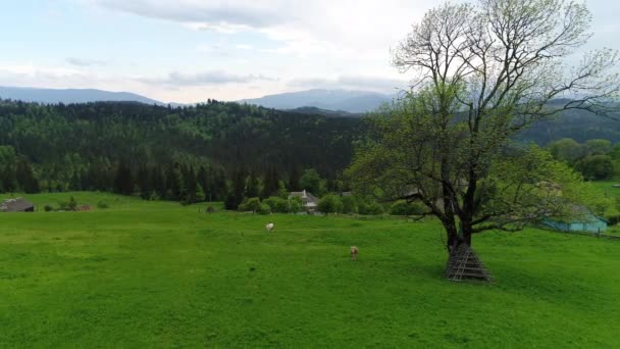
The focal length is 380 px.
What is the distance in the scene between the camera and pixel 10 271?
23.5 metres

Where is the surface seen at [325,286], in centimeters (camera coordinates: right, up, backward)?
(92, -650, -2192)

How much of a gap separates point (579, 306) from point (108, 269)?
2823 centimetres

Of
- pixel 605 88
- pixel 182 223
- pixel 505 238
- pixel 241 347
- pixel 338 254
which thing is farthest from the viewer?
pixel 182 223

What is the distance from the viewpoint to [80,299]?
19.0 m

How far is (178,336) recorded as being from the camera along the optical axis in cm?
1556

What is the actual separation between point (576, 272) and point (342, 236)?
785 inches

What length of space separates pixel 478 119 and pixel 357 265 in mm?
12843

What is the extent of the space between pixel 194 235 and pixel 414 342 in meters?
28.4

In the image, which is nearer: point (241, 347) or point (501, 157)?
point (241, 347)

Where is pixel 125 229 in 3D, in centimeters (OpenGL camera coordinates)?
(-2023, -600, -4141)

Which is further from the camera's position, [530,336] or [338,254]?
[338,254]

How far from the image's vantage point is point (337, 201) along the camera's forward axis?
71188mm

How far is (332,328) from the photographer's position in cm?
1648

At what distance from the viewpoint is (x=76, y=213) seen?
51.2 metres

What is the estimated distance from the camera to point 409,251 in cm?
3378

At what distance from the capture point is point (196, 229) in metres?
42.0

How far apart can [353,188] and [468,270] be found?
9.02 meters

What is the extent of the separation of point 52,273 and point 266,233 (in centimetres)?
2045

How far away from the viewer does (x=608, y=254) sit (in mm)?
35781

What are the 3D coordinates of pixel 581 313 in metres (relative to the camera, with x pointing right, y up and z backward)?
(14.05, -7.20, -19.48)

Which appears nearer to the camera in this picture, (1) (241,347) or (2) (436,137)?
(1) (241,347)

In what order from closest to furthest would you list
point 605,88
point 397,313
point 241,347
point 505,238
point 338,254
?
point 241,347 → point 397,313 → point 605,88 → point 338,254 → point 505,238
